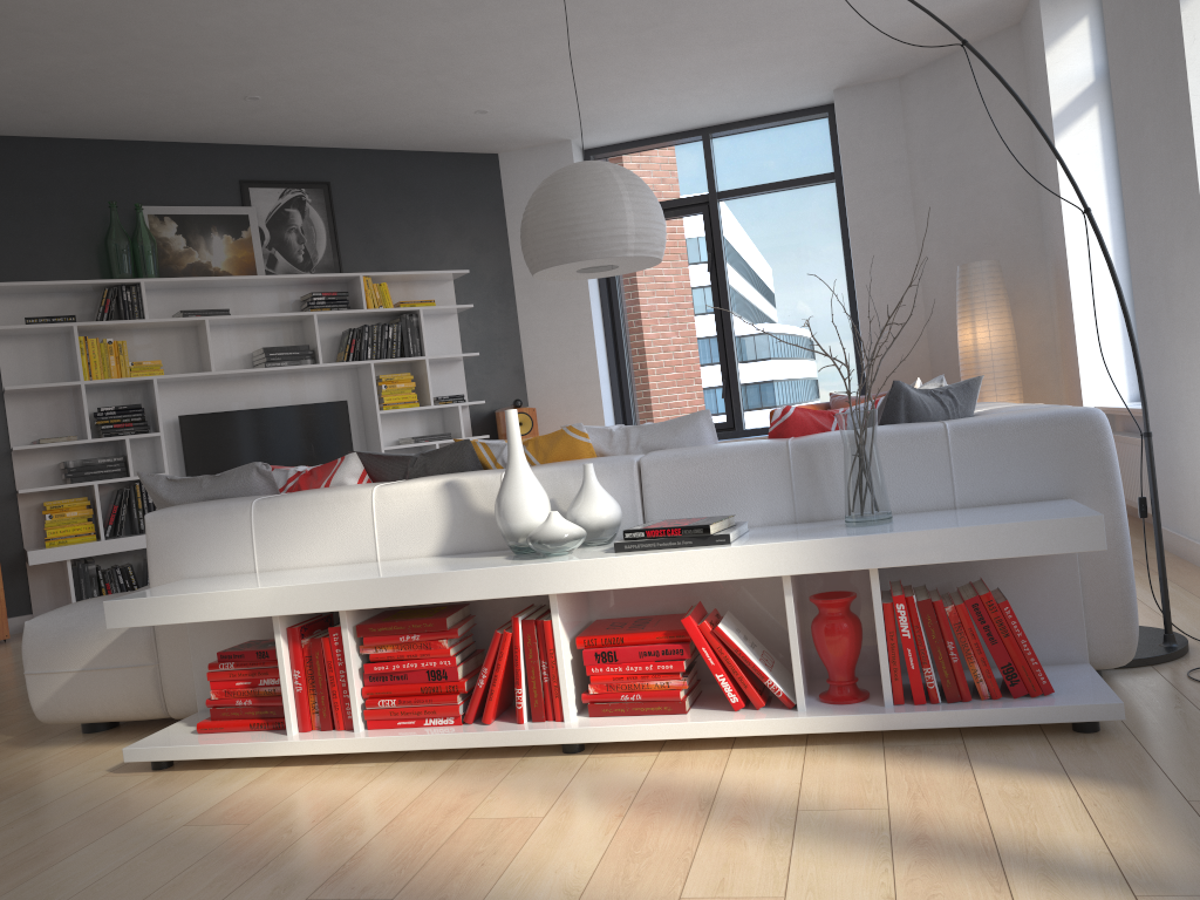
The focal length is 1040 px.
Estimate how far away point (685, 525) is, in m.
2.660
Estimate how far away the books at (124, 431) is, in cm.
641.2
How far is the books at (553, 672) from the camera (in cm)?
275.6
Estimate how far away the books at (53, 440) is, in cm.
621.8
